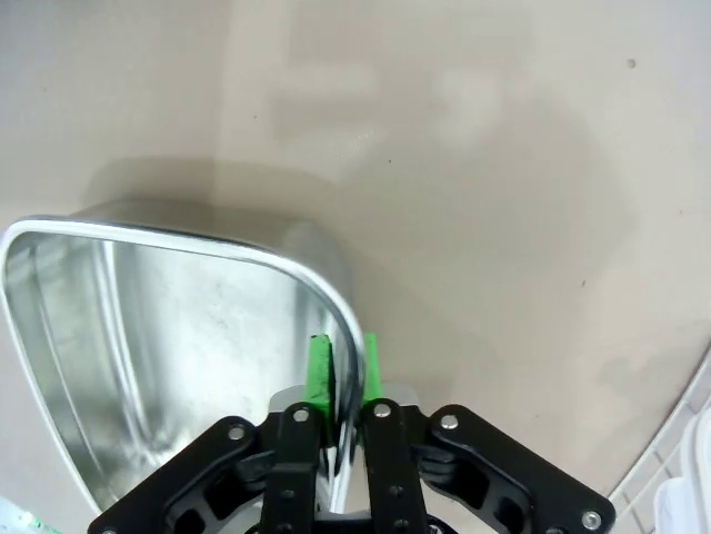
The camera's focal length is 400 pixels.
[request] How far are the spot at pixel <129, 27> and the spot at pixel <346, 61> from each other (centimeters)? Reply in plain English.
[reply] Somewhere around 8.7 cm.
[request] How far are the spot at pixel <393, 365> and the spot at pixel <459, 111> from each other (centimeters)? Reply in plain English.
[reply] Somewhere around 9.7 cm.
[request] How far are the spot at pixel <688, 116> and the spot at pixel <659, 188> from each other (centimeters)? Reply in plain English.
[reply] Somewhere around 3.4 cm.
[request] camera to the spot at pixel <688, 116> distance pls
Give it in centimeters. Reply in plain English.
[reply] That's 11.2 cm.
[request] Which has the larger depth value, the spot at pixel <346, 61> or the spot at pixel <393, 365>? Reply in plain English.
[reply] I think the spot at pixel <393, 365>.
